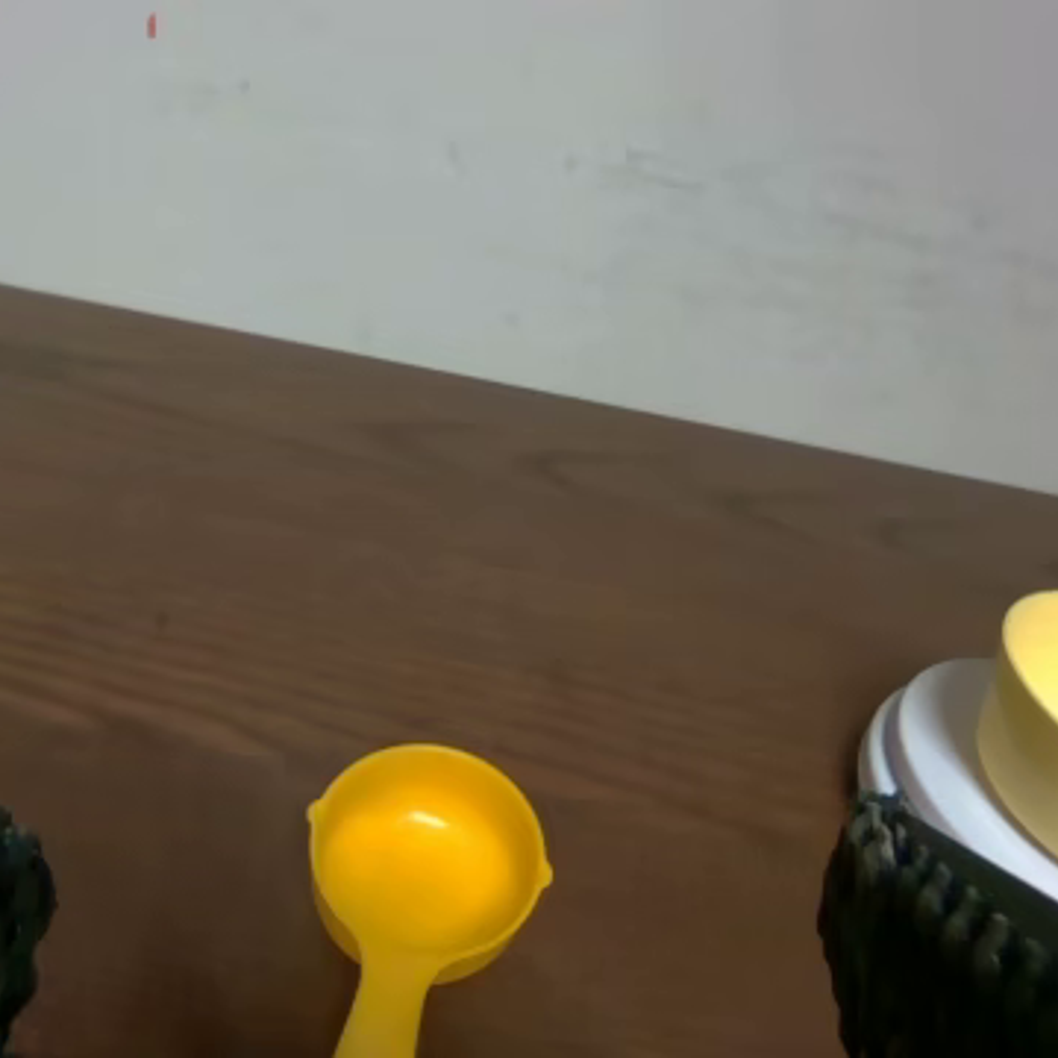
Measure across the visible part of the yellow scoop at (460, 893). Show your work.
Real size: about 6.1 cm
Opposite edges: (318, 911), (549, 883)
Apparent size = sqrt((549 - 318)^2 + (911 - 883)^2) = 233 px
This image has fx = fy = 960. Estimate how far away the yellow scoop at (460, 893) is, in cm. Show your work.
Depth = focal length * real size / apparent size = 960 * 6.1 / 233 = 25.1 cm
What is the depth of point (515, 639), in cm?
39.1
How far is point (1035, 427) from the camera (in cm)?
61.9
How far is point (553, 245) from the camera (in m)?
0.57
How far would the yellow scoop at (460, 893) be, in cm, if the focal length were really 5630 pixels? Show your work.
Depth = focal length * real size / apparent size = 5630 * 6.1 / 233 = 147.4 cm
